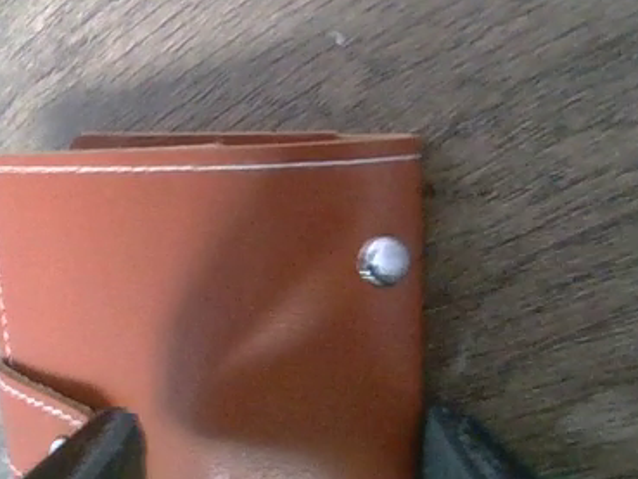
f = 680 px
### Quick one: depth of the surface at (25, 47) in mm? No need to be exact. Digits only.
132

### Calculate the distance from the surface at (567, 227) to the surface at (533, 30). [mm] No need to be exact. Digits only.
25

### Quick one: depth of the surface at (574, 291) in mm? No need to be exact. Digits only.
88

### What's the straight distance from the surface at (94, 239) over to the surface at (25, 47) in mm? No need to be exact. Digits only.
56

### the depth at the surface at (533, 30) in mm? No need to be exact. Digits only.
85

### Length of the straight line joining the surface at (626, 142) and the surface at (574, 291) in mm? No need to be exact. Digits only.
20

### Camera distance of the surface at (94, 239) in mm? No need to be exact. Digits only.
102

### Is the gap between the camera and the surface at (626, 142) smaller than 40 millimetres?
No.

